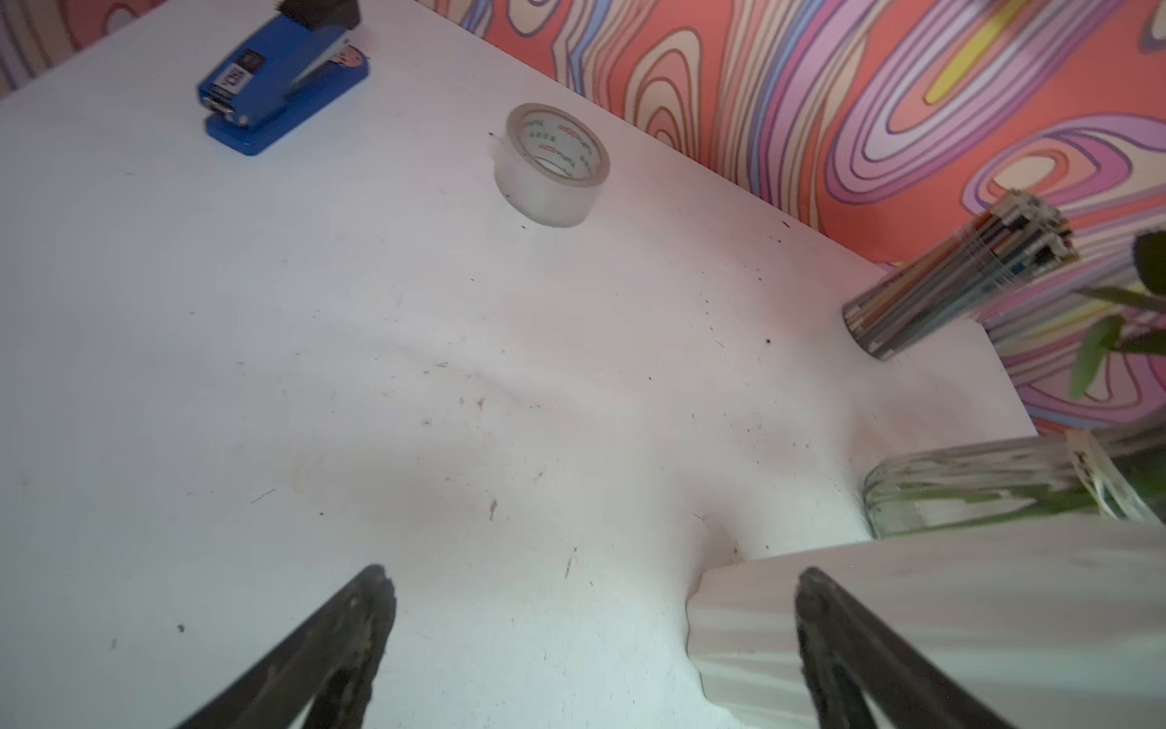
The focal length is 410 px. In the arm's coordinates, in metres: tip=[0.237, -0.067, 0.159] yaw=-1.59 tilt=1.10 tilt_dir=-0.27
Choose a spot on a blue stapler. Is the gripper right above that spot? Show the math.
Blue stapler: at (284, 76)
Going straight down, the gripper lands at: (457, 616)
Offset right in the picture ≈ -0.174 m
Offset up in the picture ≈ 0.296 m
Picture right, in the arm's axes = (cos(yaw), sin(yaw)) = (cos(-1.59), sin(-1.59)) = (-0.019, -1.000)
Picture up, in the arm's axes = (-sin(yaw), cos(yaw)) = (1.000, -0.019)
Move = offset right × picture right + offset up × picture up = -0.174 × (-0.019, -1.000) + 0.296 × (1.000, -0.019) = (0.299, 0.168) m
Goal = tip + move = (0.237, -0.067) + (0.299, 0.168) = (0.536, 0.101) m
Distance to move = √(0.299² + 0.168²) = 0.343 m
Lined up (within 0.02 m)? 0.343 ≥ 0.02, so no
